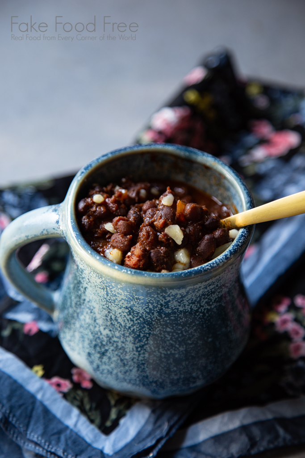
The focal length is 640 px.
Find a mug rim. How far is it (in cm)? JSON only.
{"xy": [147, 275], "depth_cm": 27.8}
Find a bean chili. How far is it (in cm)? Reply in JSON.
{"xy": [153, 224], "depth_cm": 30.7}
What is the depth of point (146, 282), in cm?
28.0
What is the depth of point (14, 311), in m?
0.39
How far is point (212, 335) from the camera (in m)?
0.32
